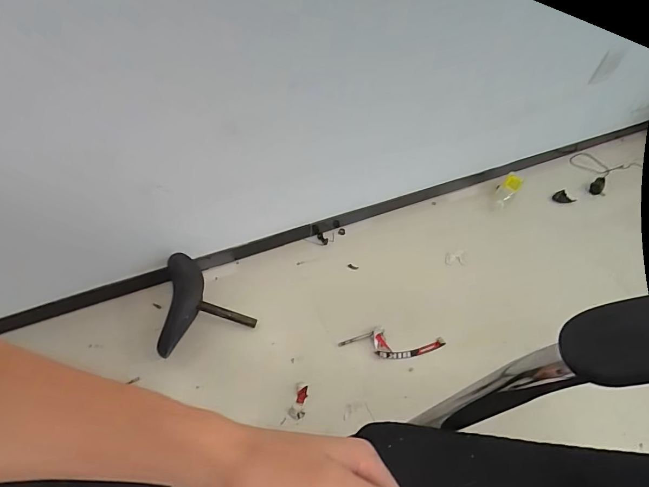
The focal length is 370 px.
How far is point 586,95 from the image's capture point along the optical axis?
116.6cm

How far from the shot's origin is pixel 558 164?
135.7 centimetres

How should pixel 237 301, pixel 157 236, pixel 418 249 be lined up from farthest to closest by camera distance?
1. pixel 418 249
2. pixel 237 301
3. pixel 157 236

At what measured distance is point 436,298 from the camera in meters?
0.941

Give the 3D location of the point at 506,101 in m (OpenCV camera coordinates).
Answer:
(0.517, -0.403, 1.064)

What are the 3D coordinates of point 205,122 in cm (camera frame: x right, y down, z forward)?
(-17.8, -18.1, 56.2)

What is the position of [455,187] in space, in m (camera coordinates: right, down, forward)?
(0.416, -0.177, 1.195)

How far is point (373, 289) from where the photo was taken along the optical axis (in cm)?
94.7

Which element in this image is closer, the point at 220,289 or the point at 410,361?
the point at 410,361

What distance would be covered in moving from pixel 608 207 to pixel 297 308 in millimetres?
1038

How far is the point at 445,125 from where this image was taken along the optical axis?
3.418ft

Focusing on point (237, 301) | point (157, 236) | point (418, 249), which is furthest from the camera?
point (418, 249)

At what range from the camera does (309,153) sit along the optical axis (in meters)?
0.779

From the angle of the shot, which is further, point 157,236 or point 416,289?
point 416,289

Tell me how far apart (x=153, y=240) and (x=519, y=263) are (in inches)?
35.97

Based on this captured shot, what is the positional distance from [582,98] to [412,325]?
3.047ft

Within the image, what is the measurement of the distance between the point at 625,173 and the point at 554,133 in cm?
32.5

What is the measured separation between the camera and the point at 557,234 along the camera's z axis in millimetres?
1076

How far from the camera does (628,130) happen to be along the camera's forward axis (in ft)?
4.669

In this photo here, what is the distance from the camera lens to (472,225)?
109.4cm

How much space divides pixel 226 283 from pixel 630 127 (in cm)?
153.7

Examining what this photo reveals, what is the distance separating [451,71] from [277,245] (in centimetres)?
59.8
